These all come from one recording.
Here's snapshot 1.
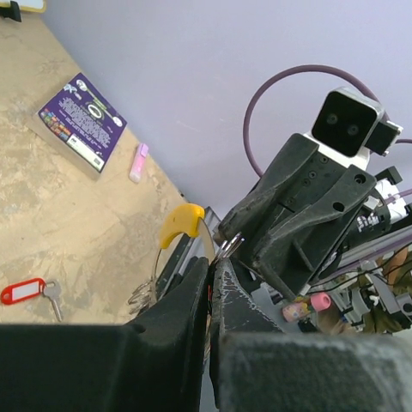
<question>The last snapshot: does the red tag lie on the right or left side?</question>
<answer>left</answer>
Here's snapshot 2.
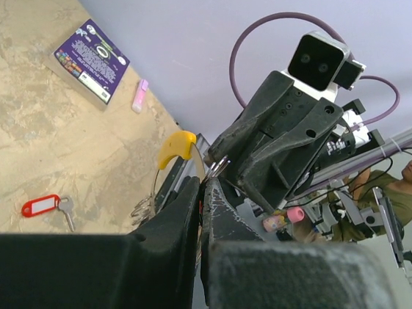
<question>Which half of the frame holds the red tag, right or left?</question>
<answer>left</answer>
